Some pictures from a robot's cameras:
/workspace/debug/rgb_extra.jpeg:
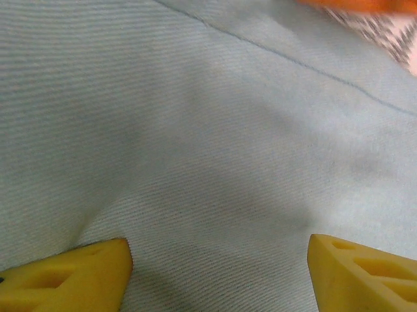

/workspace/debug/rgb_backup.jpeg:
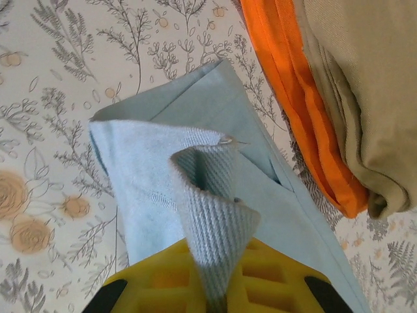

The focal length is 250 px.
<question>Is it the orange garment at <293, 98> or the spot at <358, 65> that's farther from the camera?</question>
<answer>The orange garment at <293, 98></answer>
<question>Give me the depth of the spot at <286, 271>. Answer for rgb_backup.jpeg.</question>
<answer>2.6 inches</answer>
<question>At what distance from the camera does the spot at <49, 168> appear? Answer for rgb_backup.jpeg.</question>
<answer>8.3 inches</answer>
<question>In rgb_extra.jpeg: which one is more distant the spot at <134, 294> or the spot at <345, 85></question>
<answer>The spot at <345, 85></answer>
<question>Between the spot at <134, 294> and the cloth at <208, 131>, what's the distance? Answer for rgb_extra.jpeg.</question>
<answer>2.5 inches</answer>
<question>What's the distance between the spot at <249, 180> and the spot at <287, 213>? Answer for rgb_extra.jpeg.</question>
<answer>0.9 inches</answer>
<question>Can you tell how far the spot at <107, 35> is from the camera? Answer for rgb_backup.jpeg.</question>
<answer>9.0 inches</answer>
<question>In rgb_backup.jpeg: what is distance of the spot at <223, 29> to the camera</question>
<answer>11.0 inches</answer>
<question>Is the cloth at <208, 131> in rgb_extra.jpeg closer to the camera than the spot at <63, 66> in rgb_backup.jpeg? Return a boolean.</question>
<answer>True</answer>
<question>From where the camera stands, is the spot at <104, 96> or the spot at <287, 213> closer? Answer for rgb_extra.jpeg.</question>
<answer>The spot at <104, 96></answer>
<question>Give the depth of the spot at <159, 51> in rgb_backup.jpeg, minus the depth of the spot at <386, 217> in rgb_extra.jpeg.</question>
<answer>5.0 inches</answer>
